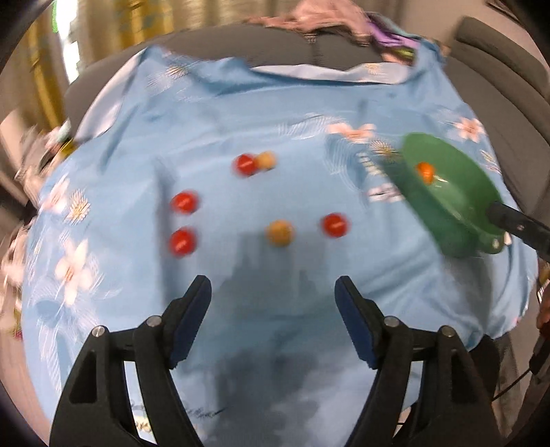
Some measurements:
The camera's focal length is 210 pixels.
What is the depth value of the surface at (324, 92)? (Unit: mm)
473mm.
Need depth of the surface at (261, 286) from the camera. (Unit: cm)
19.4cm.
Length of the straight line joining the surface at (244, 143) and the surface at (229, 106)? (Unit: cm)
18.7cm.
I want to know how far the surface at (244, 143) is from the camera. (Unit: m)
0.293m.
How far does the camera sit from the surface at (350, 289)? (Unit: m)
0.094m.
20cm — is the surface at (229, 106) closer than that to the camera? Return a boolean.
False
